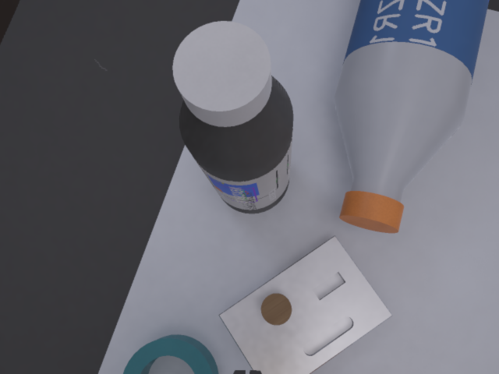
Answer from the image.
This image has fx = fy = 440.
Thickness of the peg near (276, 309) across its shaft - 16 mm
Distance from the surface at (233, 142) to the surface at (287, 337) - 132 mm
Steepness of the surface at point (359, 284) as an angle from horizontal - 0°
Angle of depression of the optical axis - 77°
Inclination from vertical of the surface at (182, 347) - 90°
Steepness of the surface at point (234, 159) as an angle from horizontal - 71°
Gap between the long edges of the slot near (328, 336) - 7 mm
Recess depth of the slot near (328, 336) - 5 mm
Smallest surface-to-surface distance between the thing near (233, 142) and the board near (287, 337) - 34 mm
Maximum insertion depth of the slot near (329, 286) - 7 mm
